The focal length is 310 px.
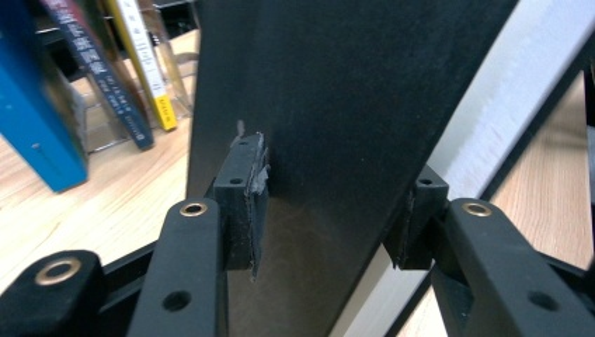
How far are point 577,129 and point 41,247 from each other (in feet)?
1.639

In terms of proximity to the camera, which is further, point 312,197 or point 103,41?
point 103,41

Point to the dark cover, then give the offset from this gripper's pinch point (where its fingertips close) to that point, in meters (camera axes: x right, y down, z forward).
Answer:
(337, 141), offset (0.001, -0.009, -0.030)

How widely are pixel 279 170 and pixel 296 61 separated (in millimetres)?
35

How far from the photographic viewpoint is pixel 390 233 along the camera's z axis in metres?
0.085

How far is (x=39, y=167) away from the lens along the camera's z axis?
0.812ft

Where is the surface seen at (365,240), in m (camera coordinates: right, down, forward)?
(0.018, 0.019, 0.078)

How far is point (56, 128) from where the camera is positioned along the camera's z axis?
255 millimetres

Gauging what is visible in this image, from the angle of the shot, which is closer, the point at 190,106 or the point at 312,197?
the point at 312,197

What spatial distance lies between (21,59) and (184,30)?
1.951 metres

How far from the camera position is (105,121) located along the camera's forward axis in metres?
0.351

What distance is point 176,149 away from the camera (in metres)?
0.308

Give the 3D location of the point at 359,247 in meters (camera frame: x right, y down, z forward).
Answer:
(0.016, 0.021, 0.080)

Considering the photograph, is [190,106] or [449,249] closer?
[449,249]

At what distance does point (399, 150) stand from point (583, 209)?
266 mm

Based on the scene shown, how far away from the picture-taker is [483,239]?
0.062 m

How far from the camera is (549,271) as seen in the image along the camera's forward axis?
2.11 inches

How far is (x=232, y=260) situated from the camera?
8.3cm
